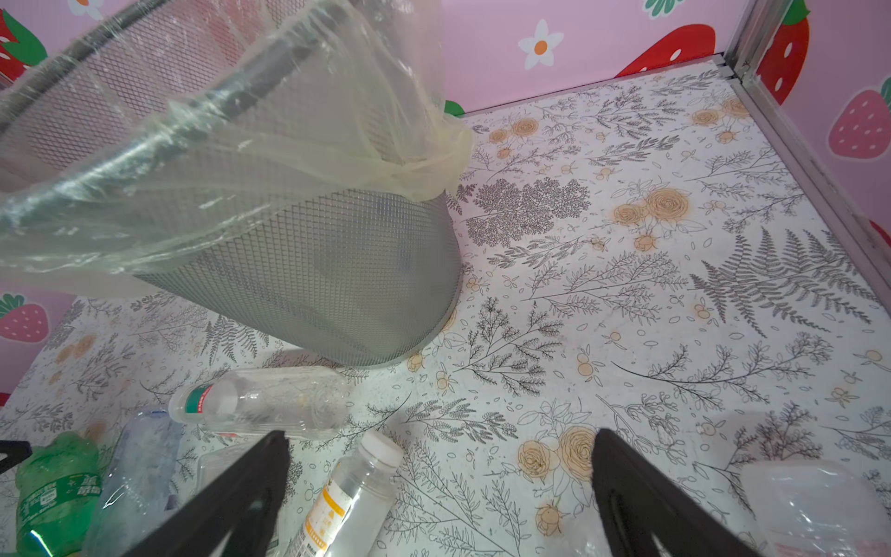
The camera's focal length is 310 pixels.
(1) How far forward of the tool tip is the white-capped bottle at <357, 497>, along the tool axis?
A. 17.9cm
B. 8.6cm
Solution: B
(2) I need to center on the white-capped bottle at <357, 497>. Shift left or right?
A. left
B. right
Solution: A
